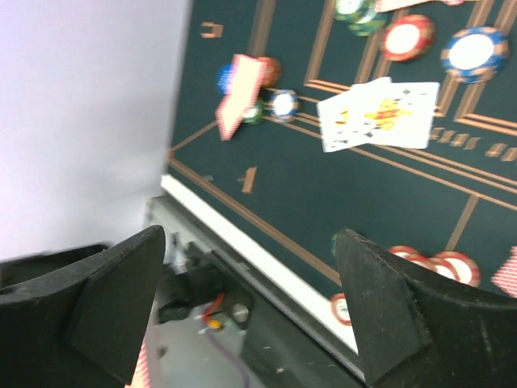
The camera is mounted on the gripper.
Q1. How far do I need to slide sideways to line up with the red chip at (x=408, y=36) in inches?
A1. 5.8 right

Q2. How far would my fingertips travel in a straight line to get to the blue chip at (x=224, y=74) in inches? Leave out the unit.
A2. 16.9

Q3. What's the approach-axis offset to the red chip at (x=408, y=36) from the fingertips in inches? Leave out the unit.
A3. 8.9

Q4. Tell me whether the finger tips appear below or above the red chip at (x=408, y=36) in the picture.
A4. below

